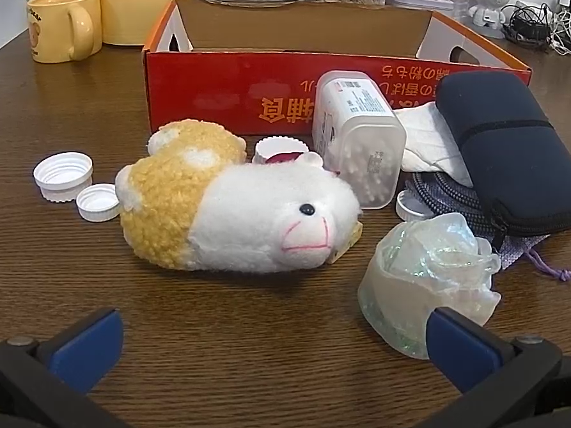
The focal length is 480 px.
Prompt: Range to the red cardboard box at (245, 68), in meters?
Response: About 0.348 m.

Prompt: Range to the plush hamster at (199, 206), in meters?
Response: About 0.220 m.

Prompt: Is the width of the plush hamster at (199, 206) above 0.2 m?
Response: No.

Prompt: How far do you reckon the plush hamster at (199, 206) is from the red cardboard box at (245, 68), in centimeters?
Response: I'd say 16.3 cm.

